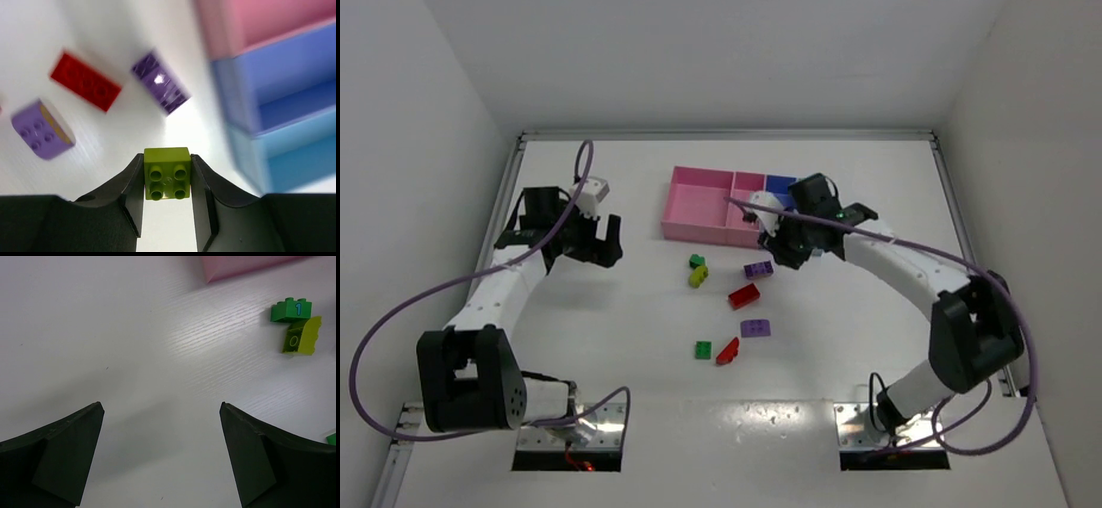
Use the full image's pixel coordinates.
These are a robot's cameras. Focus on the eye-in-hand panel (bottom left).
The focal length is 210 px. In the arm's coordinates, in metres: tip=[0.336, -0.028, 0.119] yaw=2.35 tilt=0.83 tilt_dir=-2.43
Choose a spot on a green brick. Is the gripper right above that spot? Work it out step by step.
Green brick: pixel (291, 309)
Going straight down, the gripper lands at: (158, 393)
Gap right in the picture ≈ 0.155 m
Gap up in the picture ≈ 0.096 m
Picture right, in the arm's axes = (cos(yaw), sin(yaw)) = (cos(2.35), sin(2.35)) = (-0.703, 0.711)
Picture up, in the arm's axes = (-sin(yaw), cos(yaw)) = (-0.711, -0.703)
Move = gap right × picture right + gap up × picture up = 0.155 × (-0.703, 0.711) + 0.096 × (-0.711, -0.703) = (-0.177, 0.043) m
New position = tip + move = (0.336, -0.028) + (-0.177, 0.043) = (0.159, 0.015) m
Length of the move = √((-0.177)² + 0.043²) = 0.182 m
Lined up (within 0.02 m)? 0.182 ≥ 0.02, so no
